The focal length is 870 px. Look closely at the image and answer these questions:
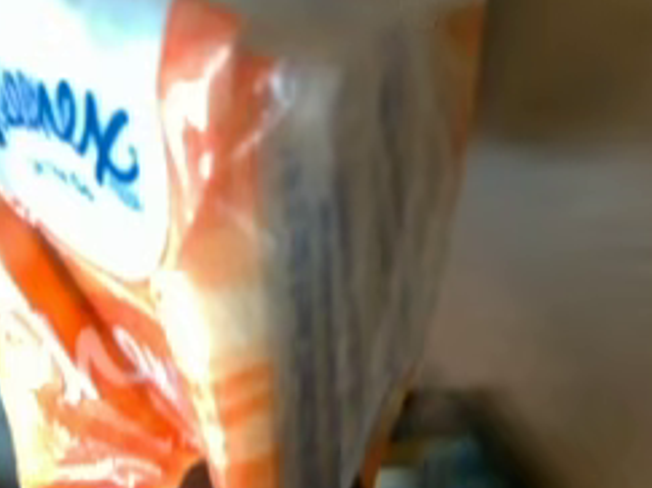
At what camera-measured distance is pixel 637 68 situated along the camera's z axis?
42.9 centimetres

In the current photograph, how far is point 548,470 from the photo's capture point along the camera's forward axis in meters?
0.57

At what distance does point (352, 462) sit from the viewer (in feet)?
0.27

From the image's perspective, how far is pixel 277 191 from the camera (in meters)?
0.07

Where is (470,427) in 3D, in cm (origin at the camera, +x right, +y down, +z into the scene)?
(10.0, 12.7, 62.1)

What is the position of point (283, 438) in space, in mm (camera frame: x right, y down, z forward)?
(-4, 16, 74)

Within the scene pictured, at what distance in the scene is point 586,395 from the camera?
507 millimetres

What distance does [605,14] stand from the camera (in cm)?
45.0

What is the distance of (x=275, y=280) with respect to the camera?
70 millimetres

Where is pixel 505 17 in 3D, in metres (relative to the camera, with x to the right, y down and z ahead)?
(0.116, -0.148, 0.563)

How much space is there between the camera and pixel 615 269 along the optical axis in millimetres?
466

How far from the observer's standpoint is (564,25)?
0.49 meters
